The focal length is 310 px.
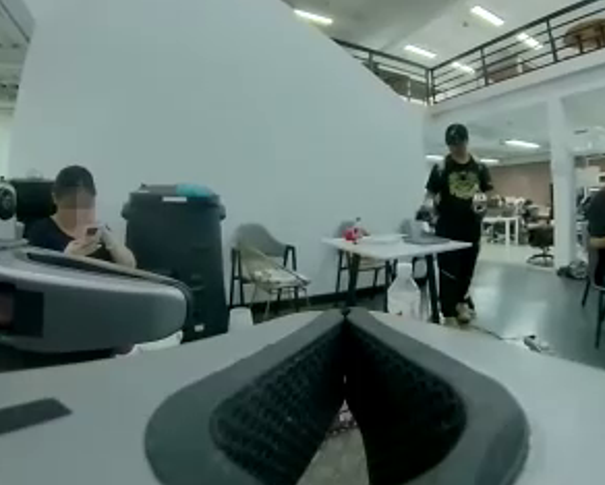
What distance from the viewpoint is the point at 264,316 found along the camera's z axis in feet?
8.431

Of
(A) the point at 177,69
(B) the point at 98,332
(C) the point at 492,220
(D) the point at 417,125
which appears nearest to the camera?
(B) the point at 98,332

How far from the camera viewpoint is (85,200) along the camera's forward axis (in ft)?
4.050

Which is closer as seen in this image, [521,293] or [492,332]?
[492,332]

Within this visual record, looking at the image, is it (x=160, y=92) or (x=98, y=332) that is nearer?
(x=98, y=332)

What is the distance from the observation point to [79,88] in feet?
6.035

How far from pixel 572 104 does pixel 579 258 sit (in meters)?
2.009

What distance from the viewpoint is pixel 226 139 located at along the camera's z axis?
7.699ft

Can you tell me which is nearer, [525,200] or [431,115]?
[431,115]

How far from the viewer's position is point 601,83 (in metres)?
2.275

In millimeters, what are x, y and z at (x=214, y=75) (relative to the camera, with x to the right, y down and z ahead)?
(-731, -1272, 2215)

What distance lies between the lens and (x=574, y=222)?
2.971 metres

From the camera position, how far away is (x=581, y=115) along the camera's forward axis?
10.531 feet

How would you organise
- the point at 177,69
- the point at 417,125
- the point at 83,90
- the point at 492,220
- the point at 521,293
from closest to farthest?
the point at 83,90
the point at 177,69
the point at 521,293
the point at 417,125
the point at 492,220

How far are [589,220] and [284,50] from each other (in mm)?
2714

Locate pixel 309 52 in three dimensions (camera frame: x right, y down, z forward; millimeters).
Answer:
(31, -1718, 2521)

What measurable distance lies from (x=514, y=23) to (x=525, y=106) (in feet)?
12.694

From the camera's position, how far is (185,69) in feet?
6.945

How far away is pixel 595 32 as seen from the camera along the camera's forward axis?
7.819ft

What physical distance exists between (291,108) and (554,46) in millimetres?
3763

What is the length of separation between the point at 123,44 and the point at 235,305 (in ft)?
6.941

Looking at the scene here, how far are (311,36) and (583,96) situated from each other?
3.385 metres

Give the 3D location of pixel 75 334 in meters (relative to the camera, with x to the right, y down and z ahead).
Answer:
(-0.095, 0.042, 0.123)
